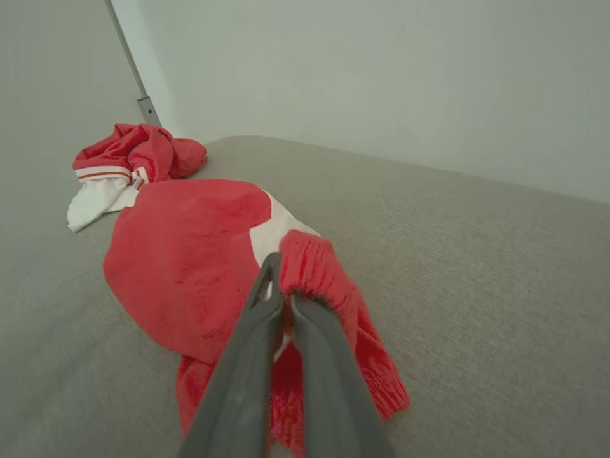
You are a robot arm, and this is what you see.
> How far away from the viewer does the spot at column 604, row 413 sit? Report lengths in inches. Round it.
Approximately 5 in.
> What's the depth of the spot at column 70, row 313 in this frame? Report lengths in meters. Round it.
I'd estimate 0.26 m.
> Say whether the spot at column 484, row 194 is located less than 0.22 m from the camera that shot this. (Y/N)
N
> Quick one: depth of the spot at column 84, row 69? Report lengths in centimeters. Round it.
95 cm or so.
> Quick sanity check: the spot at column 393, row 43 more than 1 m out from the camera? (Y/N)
N
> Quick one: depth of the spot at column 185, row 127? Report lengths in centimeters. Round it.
I'd say 114 cm.
